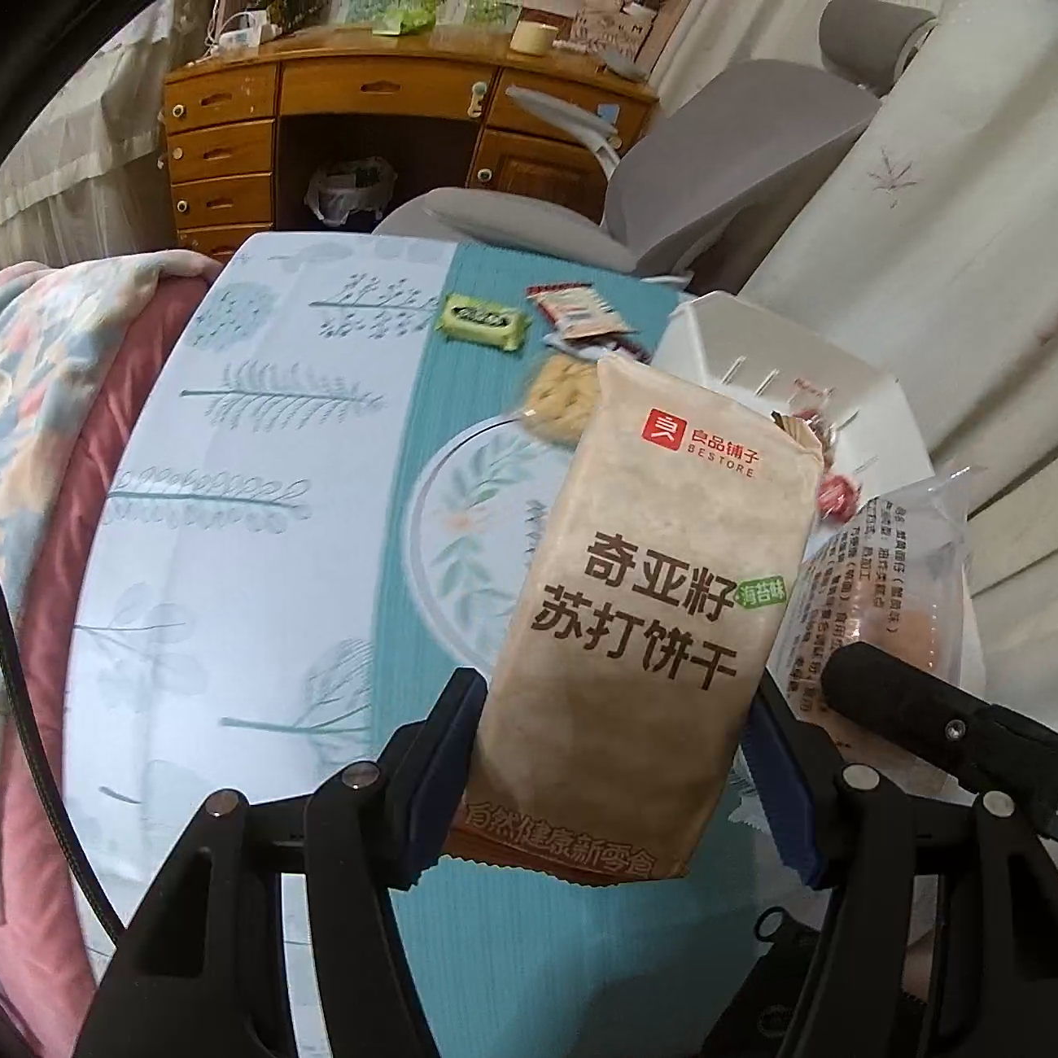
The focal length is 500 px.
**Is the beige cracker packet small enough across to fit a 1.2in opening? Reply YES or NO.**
NO

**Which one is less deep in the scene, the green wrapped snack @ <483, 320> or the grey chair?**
green wrapped snack

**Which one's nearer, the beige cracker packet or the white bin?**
beige cracker packet

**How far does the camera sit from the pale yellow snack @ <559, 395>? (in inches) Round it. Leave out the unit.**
13

